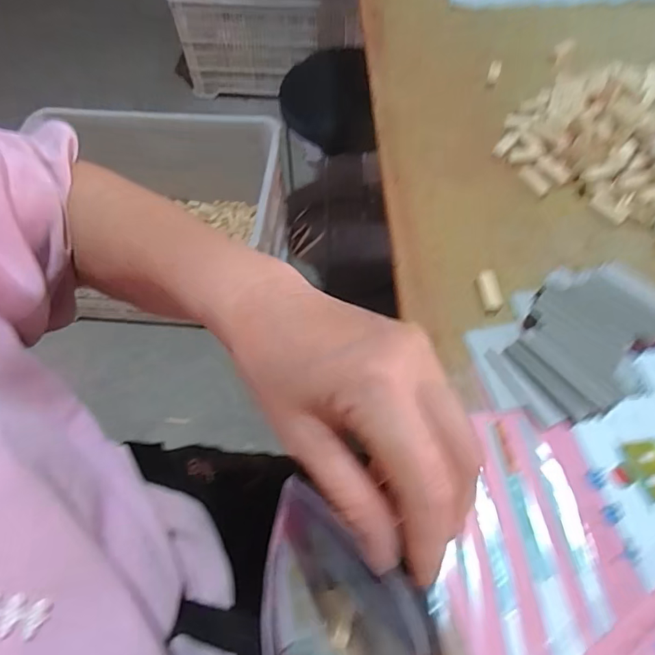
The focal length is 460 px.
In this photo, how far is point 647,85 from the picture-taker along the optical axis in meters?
0.399

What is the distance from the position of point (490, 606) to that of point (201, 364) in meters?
1.003

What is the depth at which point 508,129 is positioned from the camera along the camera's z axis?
0.423m

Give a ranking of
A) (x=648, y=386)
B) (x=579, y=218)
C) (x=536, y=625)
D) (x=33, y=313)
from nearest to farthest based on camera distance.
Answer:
1. (x=536, y=625)
2. (x=33, y=313)
3. (x=648, y=386)
4. (x=579, y=218)

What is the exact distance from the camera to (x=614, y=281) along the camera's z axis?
326 mm

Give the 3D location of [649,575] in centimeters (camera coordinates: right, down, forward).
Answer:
(16.9, 13.0, 24.3)

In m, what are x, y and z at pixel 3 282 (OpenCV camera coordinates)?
(-0.165, -0.023, 0.235)

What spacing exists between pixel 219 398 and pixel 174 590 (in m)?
0.819

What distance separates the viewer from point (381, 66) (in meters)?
0.485

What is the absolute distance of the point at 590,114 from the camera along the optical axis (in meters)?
0.399

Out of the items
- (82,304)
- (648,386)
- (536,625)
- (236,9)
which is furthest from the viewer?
(236,9)

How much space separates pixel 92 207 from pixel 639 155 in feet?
1.376

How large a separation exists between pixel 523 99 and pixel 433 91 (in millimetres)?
87

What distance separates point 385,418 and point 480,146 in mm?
346

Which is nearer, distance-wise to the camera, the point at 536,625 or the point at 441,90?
the point at 536,625

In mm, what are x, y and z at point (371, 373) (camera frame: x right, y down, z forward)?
(16, 16, 166)

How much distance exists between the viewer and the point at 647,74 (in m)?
0.399

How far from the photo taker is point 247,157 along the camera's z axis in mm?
1220

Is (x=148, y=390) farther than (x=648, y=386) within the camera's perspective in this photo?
Yes

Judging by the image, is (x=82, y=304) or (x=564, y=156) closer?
(x=564, y=156)

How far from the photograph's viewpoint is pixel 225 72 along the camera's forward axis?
1668 mm

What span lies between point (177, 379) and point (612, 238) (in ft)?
3.302

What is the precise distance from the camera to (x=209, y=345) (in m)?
1.164
